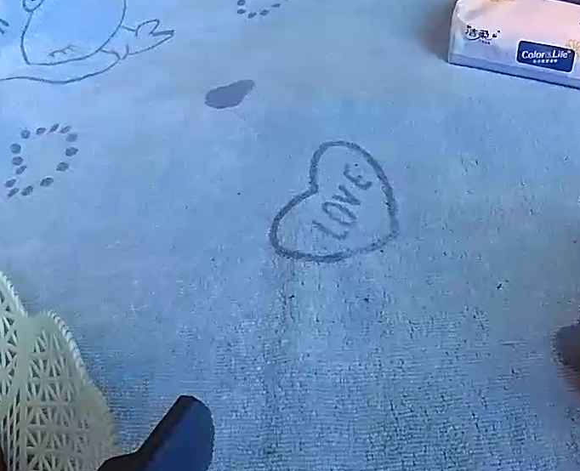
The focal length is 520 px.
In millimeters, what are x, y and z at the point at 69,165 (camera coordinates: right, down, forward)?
(-131, -41, 287)

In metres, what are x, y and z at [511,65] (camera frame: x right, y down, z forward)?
(0.140, -0.114, 0.308)

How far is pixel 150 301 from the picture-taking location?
0.21m

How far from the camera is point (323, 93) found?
1.027ft

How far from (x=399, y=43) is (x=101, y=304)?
0.883 feet

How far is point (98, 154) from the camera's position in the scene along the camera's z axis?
292 mm

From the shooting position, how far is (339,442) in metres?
0.16

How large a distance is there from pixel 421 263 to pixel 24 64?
318mm

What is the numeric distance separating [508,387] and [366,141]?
0.505 feet

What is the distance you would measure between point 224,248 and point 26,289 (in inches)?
3.90

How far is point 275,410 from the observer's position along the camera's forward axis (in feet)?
0.57

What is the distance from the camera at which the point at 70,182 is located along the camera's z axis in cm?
27.6

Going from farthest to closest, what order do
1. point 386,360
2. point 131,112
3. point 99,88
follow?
point 99,88, point 131,112, point 386,360

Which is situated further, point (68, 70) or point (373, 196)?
point (68, 70)

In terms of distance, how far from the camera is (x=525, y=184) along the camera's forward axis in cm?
24.1

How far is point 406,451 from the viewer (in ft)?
0.52

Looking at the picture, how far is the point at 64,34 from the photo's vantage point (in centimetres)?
36.7

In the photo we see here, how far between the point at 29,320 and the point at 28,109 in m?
0.21

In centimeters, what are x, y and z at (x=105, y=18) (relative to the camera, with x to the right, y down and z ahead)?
(-16.5, -18.0, 39.9)

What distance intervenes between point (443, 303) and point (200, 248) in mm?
108

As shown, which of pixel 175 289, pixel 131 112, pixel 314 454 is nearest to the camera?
pixel 314 454

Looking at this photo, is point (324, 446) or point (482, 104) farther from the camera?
point (482, 104)

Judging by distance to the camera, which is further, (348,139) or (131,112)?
(131,112)
